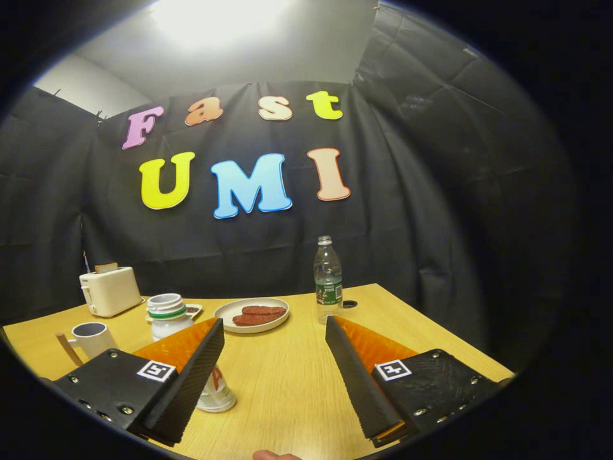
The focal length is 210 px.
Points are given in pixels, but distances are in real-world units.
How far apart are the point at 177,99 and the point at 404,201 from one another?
1.341m

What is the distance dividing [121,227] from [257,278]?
0.711 meters

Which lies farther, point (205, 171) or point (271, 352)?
point (205, 171)

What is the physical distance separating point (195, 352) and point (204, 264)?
771 millimetres

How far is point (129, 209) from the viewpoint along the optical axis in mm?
706

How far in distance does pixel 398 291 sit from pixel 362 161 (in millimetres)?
684

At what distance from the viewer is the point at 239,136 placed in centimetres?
83.2

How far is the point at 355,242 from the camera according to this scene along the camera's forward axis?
881 millimetres

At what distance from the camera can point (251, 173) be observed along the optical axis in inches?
32.55

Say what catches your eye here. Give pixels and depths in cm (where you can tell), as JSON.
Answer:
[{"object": "wooden table", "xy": [280, 383], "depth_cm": 22.2}, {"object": "white mug", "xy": [91, 337]}, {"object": "white plate", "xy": [252, 314], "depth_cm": 47.6}, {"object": "white bottle", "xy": [167, 314], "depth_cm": 14.3}, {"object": "cream toaster", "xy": [110, 291], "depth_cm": 40.2}, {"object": "clear water bottle", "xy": [327, 278]}]

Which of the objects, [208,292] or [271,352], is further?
[208,292]

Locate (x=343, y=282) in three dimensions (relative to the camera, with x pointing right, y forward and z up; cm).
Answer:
(16.5, 86.2, -25.5)

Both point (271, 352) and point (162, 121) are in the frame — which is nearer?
point (271, 352)

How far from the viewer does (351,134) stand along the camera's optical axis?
91.7 cm

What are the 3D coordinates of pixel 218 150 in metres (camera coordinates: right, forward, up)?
(-0.375, 0.810, 0.412)

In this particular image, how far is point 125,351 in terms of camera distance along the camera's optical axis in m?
0.219

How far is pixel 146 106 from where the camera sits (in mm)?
752

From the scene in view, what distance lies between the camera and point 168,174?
76.0 centimetres
